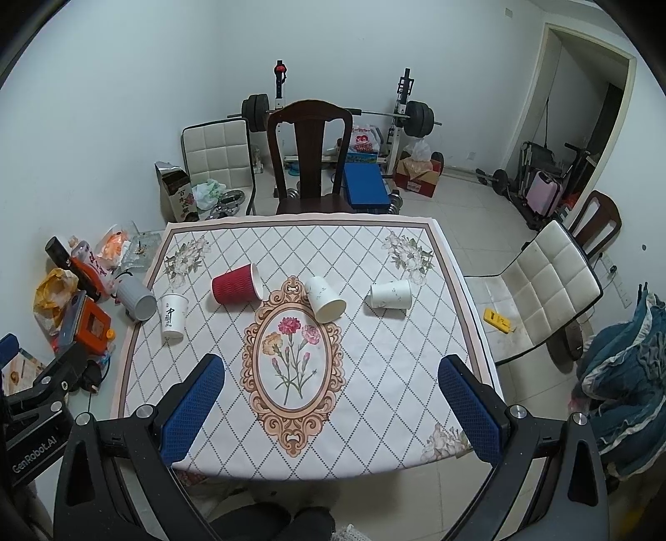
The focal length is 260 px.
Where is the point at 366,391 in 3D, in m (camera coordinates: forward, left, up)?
(0.478, -0.071, -0.216)

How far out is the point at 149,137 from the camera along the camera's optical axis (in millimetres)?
817

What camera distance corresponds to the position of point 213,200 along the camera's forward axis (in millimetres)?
1223

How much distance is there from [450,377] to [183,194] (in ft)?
4.196

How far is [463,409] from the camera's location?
0.274 feet

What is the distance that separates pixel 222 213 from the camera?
1214mm

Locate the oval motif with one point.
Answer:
[291,361]

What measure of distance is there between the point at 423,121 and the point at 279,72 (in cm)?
115.8

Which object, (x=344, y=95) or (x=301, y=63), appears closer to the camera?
(x=301, y=63)

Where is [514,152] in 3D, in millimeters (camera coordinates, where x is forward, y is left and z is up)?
(2094, -2098, 1491)

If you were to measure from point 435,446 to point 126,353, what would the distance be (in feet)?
2.419

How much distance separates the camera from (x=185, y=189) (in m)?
1.016

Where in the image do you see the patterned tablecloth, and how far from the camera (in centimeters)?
[375, 375], 50.0 centimeters

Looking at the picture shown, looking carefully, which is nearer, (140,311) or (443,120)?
(140,311)

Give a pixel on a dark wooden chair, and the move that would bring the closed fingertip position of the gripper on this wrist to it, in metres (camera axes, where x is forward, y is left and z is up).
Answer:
(310, 158), offset (1.065, 0.103, 0.668)

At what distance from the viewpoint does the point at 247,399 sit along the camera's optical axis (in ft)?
1.489

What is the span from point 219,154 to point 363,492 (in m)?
1.844

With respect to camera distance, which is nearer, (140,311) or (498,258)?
(140,311)

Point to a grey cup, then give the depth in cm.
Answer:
(135, 298), 48.3 cm

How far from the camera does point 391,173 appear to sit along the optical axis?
2150 millimetres

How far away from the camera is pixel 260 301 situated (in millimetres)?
588

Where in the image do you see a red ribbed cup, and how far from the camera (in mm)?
[236,284], 530 mm

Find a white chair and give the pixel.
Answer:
(541, 283)
